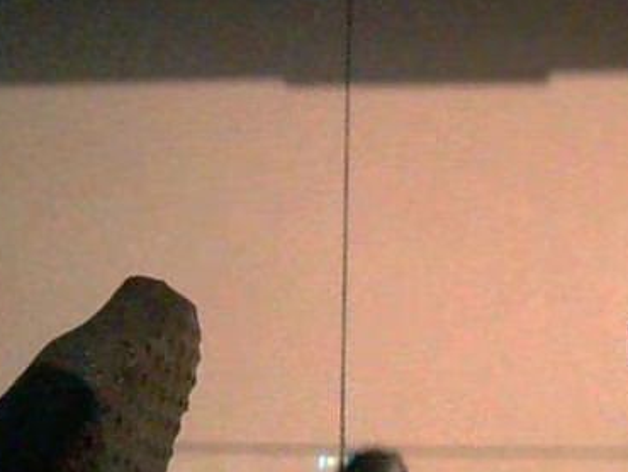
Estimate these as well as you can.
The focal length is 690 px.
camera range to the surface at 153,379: 3.3 in
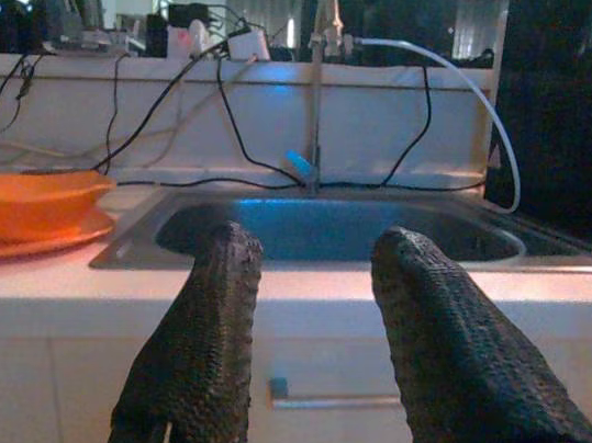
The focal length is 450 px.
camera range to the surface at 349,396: 15.7 in
